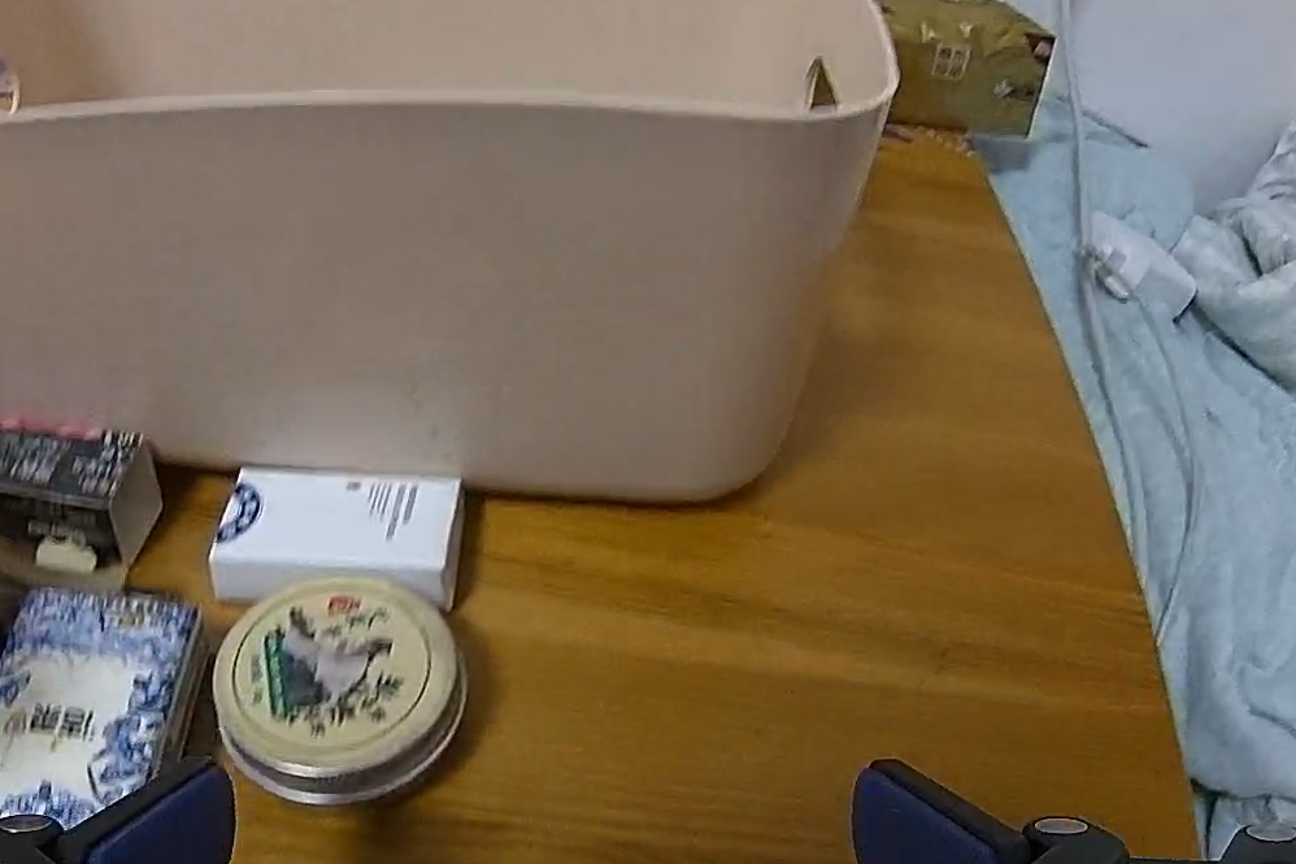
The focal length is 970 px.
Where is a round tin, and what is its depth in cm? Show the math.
Position in the image: (339, 684)
Edges: (212, 692), (465, 692)
Span in the image = 465 - 212 = 253 px
True span ≈ 5.3 cm
Depth = focal length * true span / span in the image = 970 * 5.3 / 253 = 20.3 cm
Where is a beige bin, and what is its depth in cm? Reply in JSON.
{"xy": [333, 307], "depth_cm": 20.1}
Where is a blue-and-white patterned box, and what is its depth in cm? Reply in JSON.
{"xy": [79, 710], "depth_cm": 18.5}
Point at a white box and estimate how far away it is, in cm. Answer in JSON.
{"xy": [339, 534], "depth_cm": 23.1}
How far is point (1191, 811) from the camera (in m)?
0.20
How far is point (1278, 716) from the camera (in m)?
0.33
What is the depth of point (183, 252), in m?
0.19
